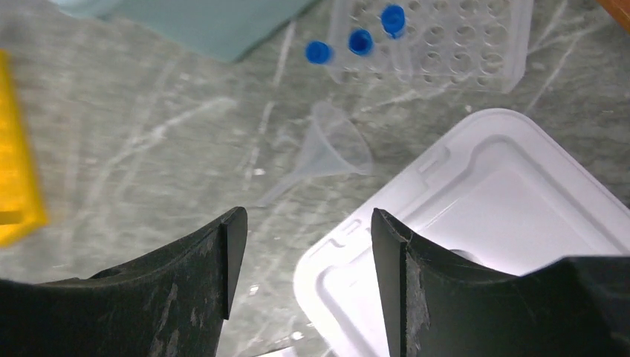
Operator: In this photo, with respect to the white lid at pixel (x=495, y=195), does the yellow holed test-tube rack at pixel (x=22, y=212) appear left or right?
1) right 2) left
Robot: 2)
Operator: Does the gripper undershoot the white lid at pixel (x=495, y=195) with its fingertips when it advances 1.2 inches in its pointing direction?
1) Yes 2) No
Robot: 1)
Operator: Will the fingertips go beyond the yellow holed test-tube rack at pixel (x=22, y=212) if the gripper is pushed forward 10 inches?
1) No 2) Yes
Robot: 2)
